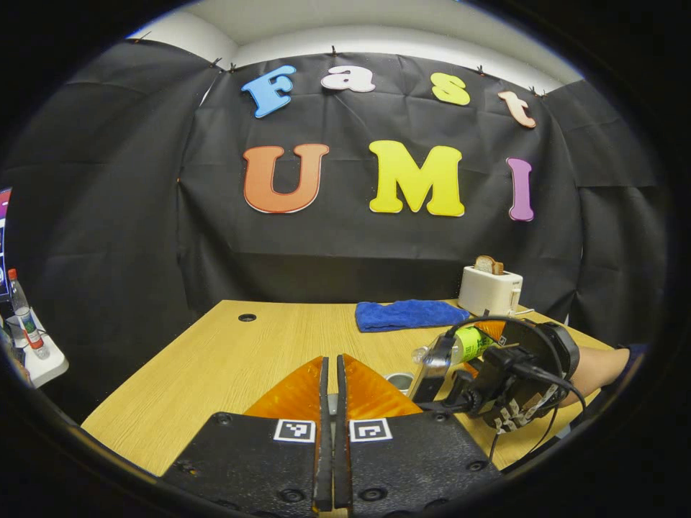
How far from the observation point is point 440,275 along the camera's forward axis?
2.450ft

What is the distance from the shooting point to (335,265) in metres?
0.741

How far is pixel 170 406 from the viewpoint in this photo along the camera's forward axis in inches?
7.67

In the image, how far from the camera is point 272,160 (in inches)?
28.55

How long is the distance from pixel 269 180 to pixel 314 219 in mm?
231

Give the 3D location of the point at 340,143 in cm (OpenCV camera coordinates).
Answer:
(-1.0, -46.8, 72.6)

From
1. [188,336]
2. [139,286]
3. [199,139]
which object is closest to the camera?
[188,336]

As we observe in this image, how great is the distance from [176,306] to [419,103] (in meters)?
1.285

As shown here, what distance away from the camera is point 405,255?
2.429 ft

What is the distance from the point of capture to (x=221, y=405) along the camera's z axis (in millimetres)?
236

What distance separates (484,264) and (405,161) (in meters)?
0.468

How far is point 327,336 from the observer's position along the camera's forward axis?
0.523 metres

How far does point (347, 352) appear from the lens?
0.452m

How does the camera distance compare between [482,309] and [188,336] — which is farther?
[482,309]

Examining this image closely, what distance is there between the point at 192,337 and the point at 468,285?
2.655ft

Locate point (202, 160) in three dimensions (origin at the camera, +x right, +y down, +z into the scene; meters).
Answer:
(-0.532, -0.432, 0.675)

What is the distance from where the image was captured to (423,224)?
0.736 m

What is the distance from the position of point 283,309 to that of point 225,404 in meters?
0.454

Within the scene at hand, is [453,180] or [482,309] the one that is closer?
[482,309]

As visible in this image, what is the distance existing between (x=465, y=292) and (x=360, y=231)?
1.373 feet

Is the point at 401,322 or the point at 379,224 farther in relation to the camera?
the point at 379,224

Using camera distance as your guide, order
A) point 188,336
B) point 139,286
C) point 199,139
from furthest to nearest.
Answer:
point 199,139 > point 139,286 > point 188,336

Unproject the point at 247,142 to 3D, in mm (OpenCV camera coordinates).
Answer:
(-364, -513, 714)
